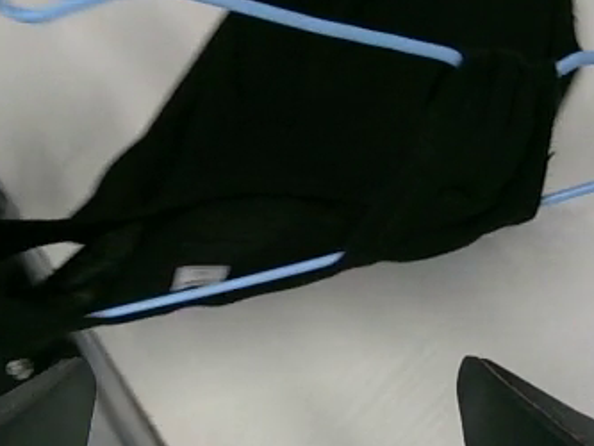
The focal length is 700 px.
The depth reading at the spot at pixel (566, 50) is fourteen inches.
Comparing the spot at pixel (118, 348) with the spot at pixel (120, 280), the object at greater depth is the spot at pixel (118, 348).
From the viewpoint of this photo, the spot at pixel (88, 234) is thirteen inches away.
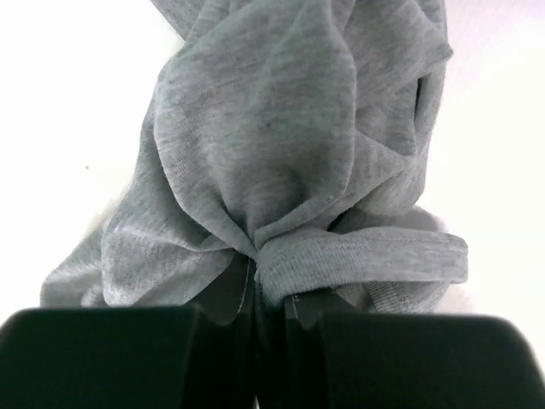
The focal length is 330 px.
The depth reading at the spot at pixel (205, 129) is four inches.
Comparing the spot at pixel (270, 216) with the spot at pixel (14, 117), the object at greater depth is the spot at pixel (14, 117).
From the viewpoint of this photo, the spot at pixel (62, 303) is seven inches away.
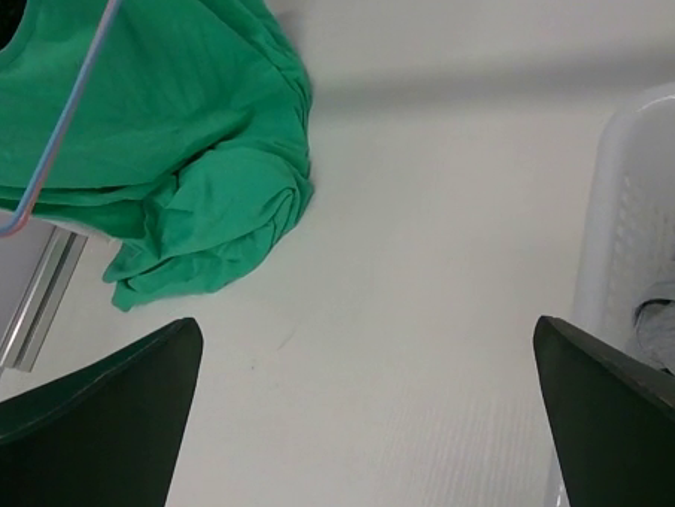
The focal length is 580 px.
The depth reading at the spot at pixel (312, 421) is twenty inches.
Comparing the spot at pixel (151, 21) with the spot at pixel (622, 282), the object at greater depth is the spot at pixel (151, 21).
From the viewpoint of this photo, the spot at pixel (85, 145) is twenty-two inches away.
